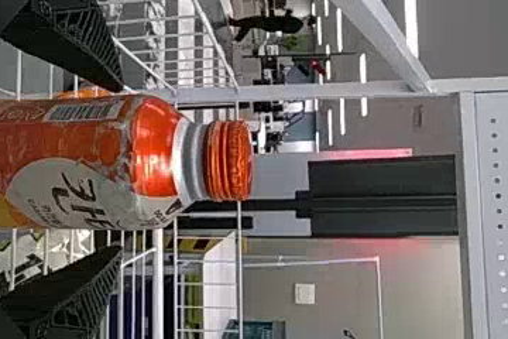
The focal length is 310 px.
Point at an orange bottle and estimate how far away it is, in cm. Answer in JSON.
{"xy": [106, 163], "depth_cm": 11.9}
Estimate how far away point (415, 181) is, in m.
1.214
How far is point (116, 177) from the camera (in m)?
0.119
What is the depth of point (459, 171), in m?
0.332
